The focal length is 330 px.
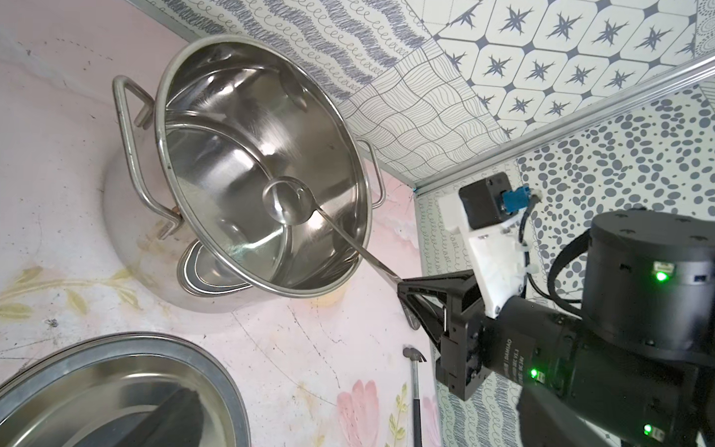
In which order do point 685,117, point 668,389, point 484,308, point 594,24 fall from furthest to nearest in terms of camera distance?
1. point 685,117
2. point 594,24
3. point 484,308
4. point 668,389

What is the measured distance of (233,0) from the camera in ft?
1.587

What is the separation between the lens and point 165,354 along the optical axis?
0.360 meters

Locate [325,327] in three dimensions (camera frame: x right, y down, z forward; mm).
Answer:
(-53, 159, 547)

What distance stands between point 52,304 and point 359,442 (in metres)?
0.445

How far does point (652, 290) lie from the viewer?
163 mm

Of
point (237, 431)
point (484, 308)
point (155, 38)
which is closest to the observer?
point (484, 308)

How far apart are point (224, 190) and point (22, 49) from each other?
23.8 cm

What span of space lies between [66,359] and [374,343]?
0.447 m

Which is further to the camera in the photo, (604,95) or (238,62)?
(604,95)

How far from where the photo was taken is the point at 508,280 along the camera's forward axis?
0.245 metres

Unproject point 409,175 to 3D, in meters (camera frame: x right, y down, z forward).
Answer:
(0.148, -0.128, 0.943)

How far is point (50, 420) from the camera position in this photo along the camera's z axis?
0.282m

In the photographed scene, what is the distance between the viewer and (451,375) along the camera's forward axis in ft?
0.801

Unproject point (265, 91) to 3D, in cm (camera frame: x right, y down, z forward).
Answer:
(-11.9, -15.9, 42.8)

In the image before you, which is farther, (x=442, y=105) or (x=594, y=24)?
(x=442, y=105)

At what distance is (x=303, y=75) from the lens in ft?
1.339

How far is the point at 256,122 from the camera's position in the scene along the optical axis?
47.5 centimetres

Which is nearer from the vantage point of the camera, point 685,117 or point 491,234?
point 491,234

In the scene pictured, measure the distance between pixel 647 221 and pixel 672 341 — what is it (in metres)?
0.060

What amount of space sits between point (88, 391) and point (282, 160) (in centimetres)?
33.9

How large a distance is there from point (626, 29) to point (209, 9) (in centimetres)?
68.5

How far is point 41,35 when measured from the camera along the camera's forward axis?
35.5 cm
